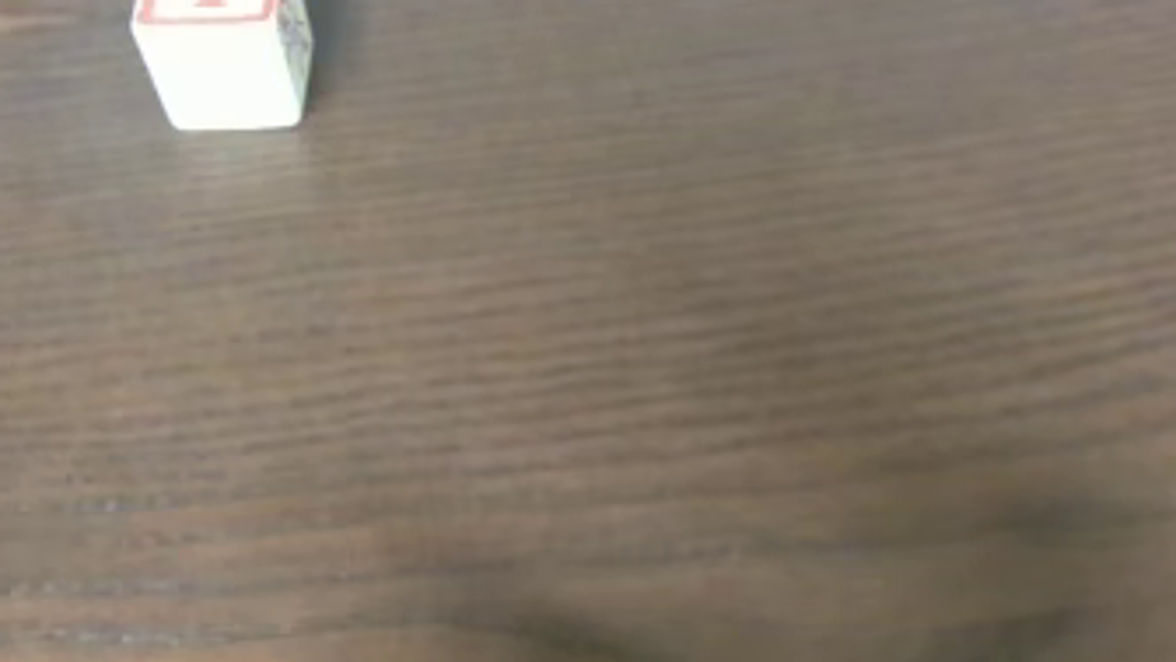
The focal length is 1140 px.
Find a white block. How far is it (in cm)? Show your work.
Location: (225, 40)
Opposite edges: (134, 31), (309, 31)
Size in pixels = 309 - 134 = 175 px
True size: about 3.7 cm
Depth = focal length * true size / size in pixels = 1140 * 3.7 / 175 = 24.1 cm
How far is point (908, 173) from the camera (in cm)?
25.0
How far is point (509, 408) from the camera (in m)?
0.22
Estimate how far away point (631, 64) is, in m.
0.27
